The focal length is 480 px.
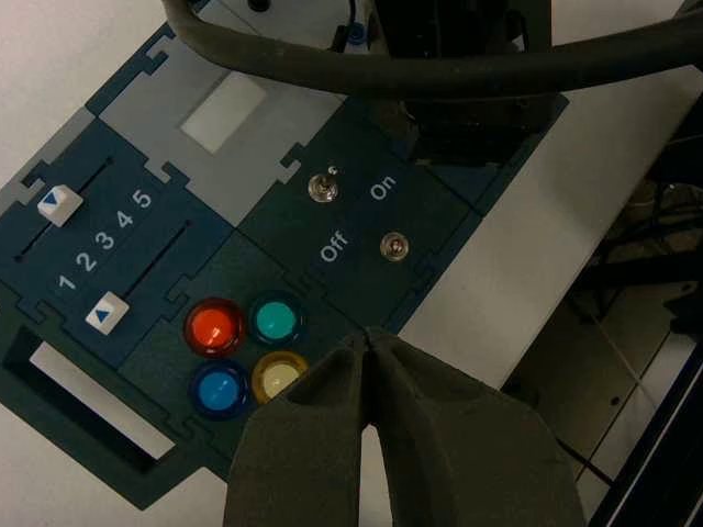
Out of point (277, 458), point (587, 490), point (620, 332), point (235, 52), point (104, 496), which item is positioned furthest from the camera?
point (620, 332)

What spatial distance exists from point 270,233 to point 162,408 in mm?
112

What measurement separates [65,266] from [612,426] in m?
0.488

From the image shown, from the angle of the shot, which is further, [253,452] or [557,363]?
[557,363]

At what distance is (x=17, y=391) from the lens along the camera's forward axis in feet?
0.784

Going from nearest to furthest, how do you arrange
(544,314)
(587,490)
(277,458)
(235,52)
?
(277,458) < (235,52) < (544,314) < (587,490)

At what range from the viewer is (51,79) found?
1.122ft

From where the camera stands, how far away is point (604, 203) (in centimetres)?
40.4

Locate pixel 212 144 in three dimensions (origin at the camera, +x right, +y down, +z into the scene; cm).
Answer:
(-8.0, -6.8, 27.0)

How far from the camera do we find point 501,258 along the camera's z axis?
15.11 inches

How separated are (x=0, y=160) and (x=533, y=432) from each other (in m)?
0.392

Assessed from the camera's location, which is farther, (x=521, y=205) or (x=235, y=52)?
(x=521, y=205)

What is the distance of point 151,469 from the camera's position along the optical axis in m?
0.250

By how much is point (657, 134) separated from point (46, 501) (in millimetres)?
556

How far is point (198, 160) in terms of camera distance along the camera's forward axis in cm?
26.8

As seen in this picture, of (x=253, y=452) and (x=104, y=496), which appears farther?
(x=104, y=496)

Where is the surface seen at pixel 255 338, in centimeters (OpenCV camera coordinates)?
(-5.3, 4.1, 26.0)

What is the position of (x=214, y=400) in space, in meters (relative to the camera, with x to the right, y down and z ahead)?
(-0.072, 0.072, 0.248)

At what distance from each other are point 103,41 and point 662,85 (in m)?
0.466

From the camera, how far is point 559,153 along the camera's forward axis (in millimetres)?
401

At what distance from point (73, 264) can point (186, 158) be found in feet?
0.275

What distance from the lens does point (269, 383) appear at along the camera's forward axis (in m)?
0.255

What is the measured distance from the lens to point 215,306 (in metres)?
0.255
